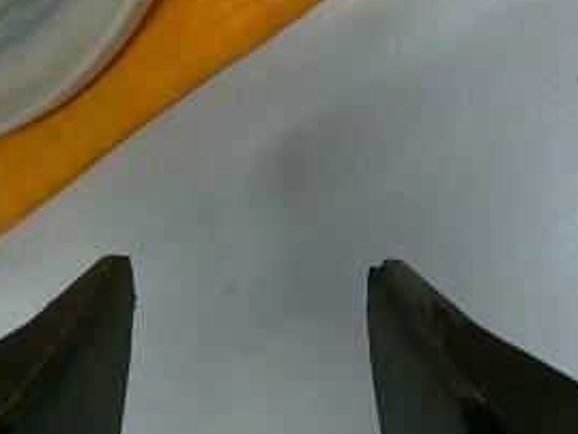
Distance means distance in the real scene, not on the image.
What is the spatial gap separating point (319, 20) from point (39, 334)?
0.453 ft

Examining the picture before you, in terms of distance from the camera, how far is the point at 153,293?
25.9 cm

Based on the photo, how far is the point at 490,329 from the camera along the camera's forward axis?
0.240 meters

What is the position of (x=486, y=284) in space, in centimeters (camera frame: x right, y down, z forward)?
(5.4, 1.8, 23.6)

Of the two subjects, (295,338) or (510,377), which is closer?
(510,377)

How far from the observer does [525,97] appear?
8.52 inches

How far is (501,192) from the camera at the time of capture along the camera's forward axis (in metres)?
0.226

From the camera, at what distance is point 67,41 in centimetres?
22.2

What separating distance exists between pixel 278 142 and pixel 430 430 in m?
0.145

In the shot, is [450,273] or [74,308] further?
[450,273]

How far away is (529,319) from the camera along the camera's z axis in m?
0.236

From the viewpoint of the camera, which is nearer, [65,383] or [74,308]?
[65,383]

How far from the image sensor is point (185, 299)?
0.845 ft

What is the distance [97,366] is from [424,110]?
0.438ft

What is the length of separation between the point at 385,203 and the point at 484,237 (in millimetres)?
28

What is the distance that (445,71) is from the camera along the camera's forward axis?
8.59 inches

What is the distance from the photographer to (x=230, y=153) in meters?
0.239

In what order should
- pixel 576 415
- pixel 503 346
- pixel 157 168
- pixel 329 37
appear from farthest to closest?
1. pixel 157 168
2. pixel 329 37
3. pixel 503 346
4. pixel 576 415

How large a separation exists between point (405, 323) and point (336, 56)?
0.406 ft

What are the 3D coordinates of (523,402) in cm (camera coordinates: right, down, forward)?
(2.3, 1.8, 8.6)

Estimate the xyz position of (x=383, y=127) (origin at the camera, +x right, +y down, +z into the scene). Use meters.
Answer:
(0.025, -0.024, 0.227)

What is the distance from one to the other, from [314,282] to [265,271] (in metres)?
0.015

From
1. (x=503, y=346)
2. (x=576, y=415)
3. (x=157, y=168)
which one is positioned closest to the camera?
(x=576, y=415)
